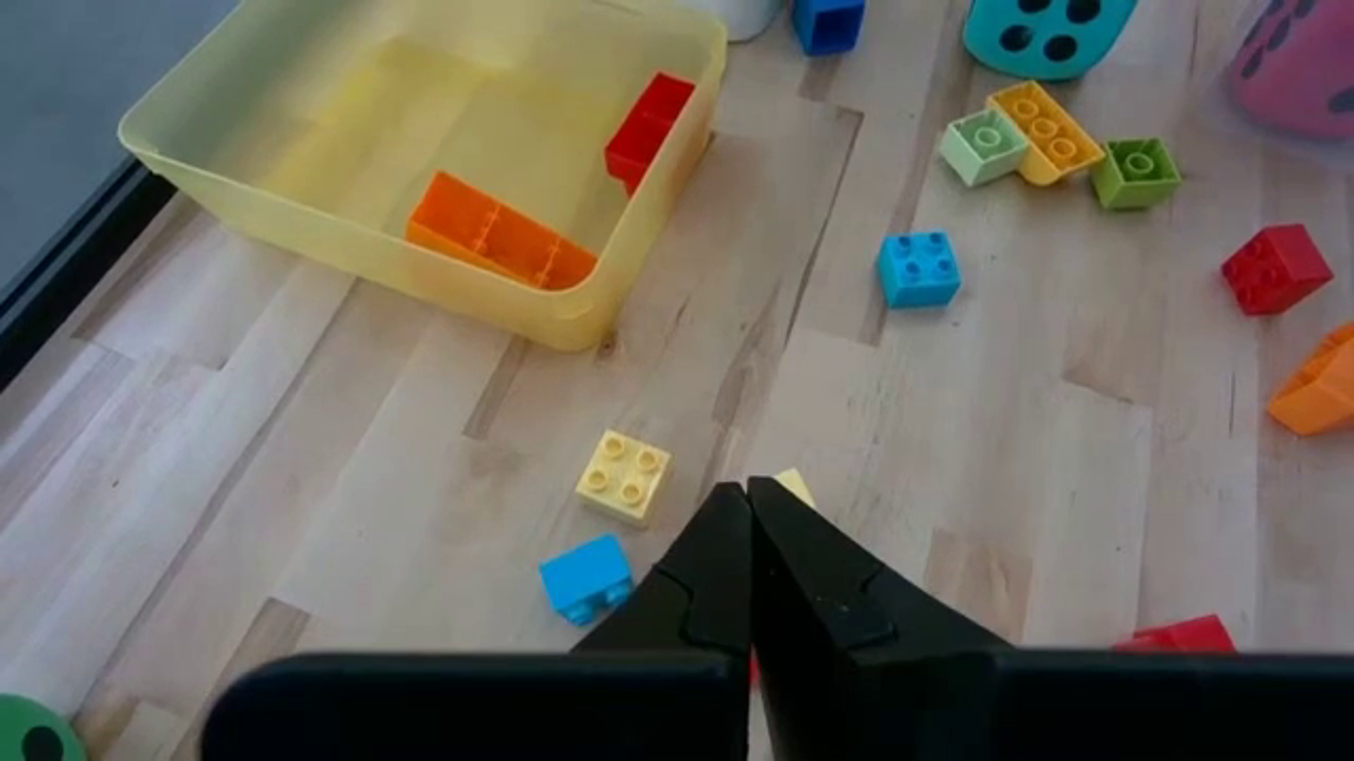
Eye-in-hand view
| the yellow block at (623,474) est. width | 31 millimeters |
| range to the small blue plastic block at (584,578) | 264 millimeters |
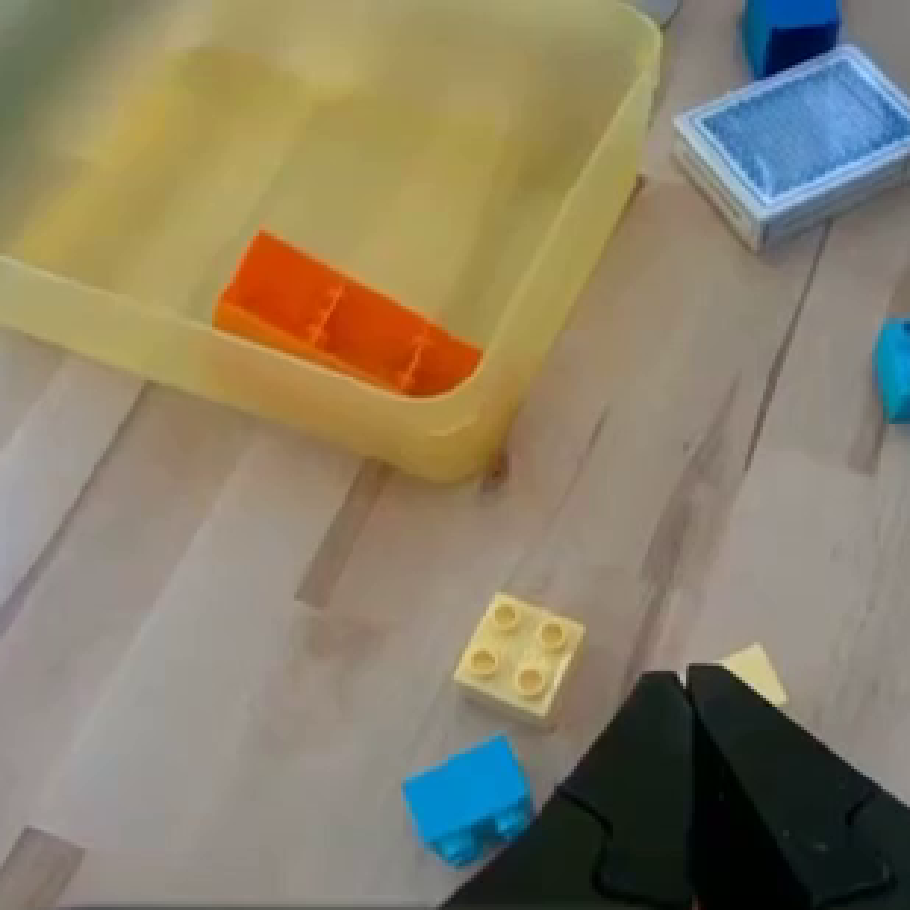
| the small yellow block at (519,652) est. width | 30 millimeters |
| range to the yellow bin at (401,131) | 418 millimeters |
